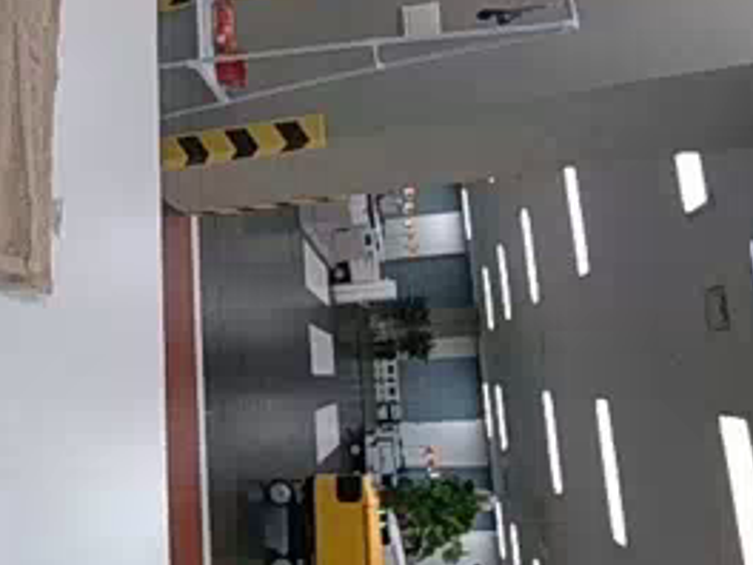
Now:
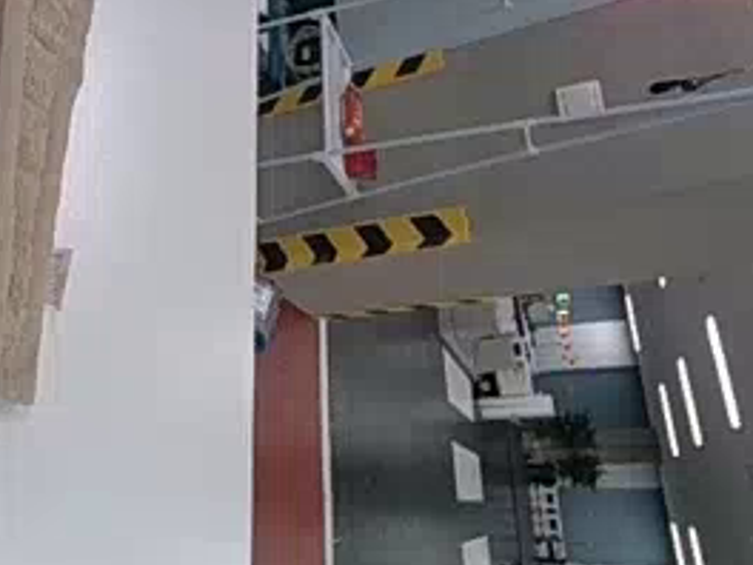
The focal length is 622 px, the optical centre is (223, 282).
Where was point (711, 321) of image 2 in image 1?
[525, 213]
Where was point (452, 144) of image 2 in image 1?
[312, 55]
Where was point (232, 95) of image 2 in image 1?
[141, 64]
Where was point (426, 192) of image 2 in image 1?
[289, 100]
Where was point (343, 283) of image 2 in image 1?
[214, 183]
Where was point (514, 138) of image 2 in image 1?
[365, 54]
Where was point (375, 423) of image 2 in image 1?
[241, 310]
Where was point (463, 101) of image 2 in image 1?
[324, 13]
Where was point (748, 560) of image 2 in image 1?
[534, 406]
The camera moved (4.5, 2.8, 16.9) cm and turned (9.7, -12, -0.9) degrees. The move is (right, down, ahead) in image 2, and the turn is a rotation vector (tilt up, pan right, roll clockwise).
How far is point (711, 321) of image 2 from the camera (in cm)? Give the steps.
In image 1: (525, 213)
Lens distortion: small
With the camera's turn undone = (525, 213) rotated by (-9.7, 12, 0.9) degrees = (706, 323)
Disparity in x = 706 - 711 = -5 px, too small to triangulate
Depth: about 682.5 cm
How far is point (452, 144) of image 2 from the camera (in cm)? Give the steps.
In image 1: (312, 55)
Lens distortion: small
With the camera's turn undone = (312, 55) rotated by (-9.7, 12, 0.9) degrees = (447, 162)
Disparity in y = 162 - 144 = 18 px
Pixels from centre = 162 - 282 = -120 px
Depth = (focal length * move down - pixels from centre * move ahead) / disparity = (622 * 2.8 - (-120) * 16.9) / 18 = (1741.6 - (-2028)) / 18 = 3769.6 / 18 = 209.4 cm
